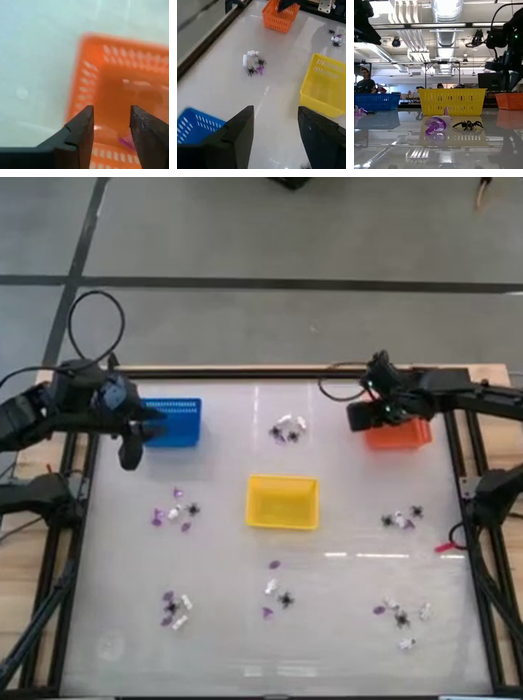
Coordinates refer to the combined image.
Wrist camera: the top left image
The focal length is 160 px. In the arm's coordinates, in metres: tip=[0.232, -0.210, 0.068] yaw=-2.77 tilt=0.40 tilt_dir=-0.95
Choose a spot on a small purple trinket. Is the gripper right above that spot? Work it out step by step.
Small purple trinket: at (126, 142)
Going straight down, the gripper lands at: (116, 106)
Offset right in the picture ≈ 0.009 m
Offset up in the picture ≈ -0.039 m
Picture right, in the arm's axes = (cos(yaw), sin(yaw)) = (cos(-2.77), sin(-2.77)) = (-0.932, -0.363)
Picture up, in the arm's axes = (-sin(yaw), cos(yaw)) = (0.363, -0.932)
Move = offset right × picture right + offset up × picture up = 0.009 × (-0.932, -0.363) + (-0.039) × (0.363, -0.932) = (-0.023, 0.033) m
Target = tip + move = (0.232, -0.210) + (-0.023, 0.033) = (0.209, -0.177) m
Length of the move = √((-0.023)² + 0.033²) = 0.040 m
Lined up (within 0.02 m)? 0.040 ≥ 0.02, so no
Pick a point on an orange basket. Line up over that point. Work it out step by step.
Orange basket: at (166, 98)
Going straight down, the gripper lands at: (116, 106)
Offset right in the picture ≈ 0.053 m
Offset up in the picture ≈ 0.008 m
Picture right, in the arm's axes = (cos(yaw), sin(yaw)) = (cos(-2.77), sin(-2.77)) = (-0.932, -0.363)
Picture up, in the arm's axes = (-sin(yaw), cos(yaw)) = (0.363, -0.932)
Move = offset right × picture right + offset up × picture up = 0.053 × (-0.932, -0.363) + 0.008 × (0.363, -0.932) = (-0.046, -0.027) m
Target = tip + move = (0.232, -0.210) + (-0.046, -0.027) = (0.186, -0.237) m
Length of the move = √((-0.046)² + (-0.027)²) = 0.053 m
Lined up to begin with (within 0.02 m)? 0.053 ≥ 0.02, so no
